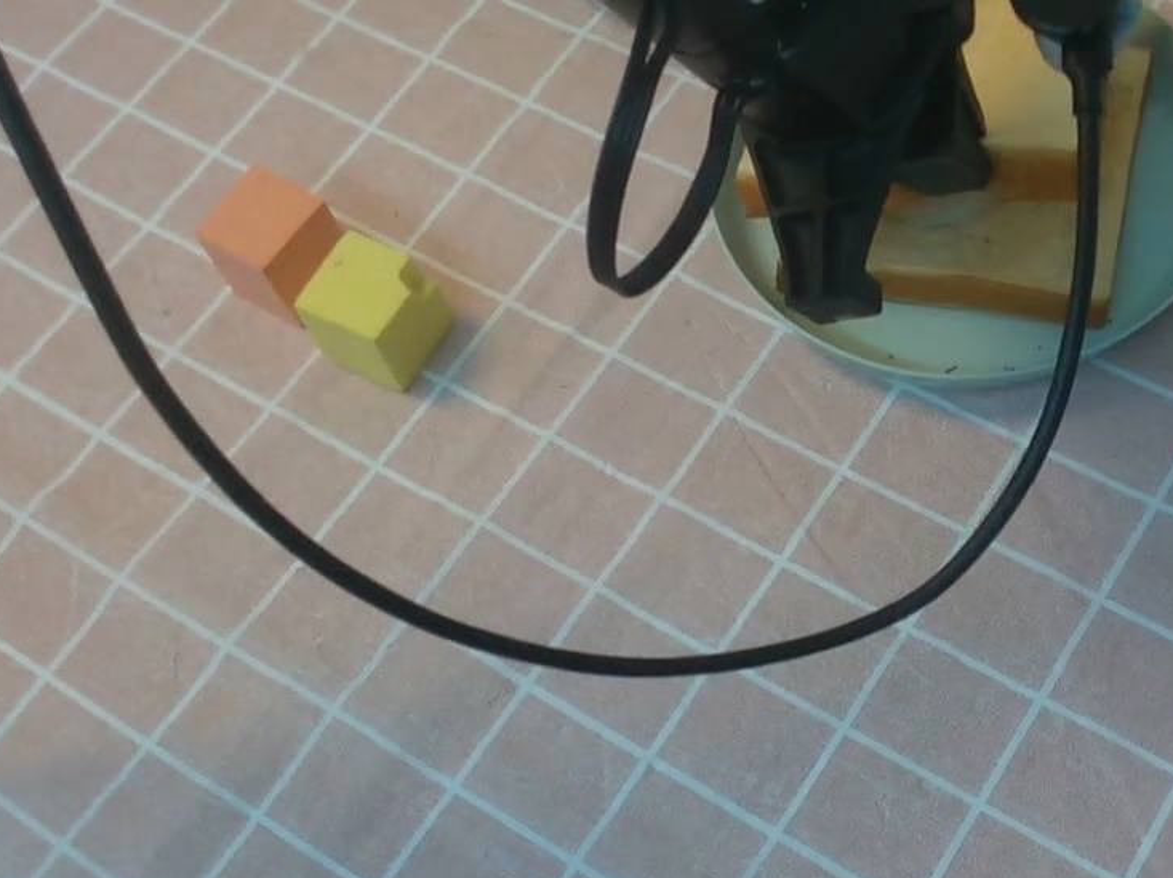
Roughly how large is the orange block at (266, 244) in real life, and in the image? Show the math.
Actual size ≈ 4.8 cm
Edges: (240, 297), (296, 185)
Apparent size = √((296 - 240)² + (297 - 185)²) = 125 px
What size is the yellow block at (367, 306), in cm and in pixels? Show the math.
Actual size ≈ 4.8 cm
Edges: (317, 272), (433, 351)
Apparent size = √((433 - 317)² + (351 - 272)²) = 140 px
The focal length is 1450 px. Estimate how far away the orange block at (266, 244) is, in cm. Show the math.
Distance from the camera = focal length · actual size / apparent size = 1450 · 4.8 / 125 = 55.7 cm
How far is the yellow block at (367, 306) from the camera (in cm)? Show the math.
Distance from the camera = focal length · actual size / apparent size = 1450 · 4.8 / 140 = 49.7 cm
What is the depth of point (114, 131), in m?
0.60
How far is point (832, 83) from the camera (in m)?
0.37
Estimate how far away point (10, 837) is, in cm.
47.4
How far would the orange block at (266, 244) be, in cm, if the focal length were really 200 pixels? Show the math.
Distance from the camera = focal length · actual size / apparent size = 200 · 4.8 / 125 = 7.7 cm
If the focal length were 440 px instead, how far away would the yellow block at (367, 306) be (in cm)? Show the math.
Distance from the camera = focal length · actual size / apparent size = 440 · 4.8 / 140 = 15.1 cm
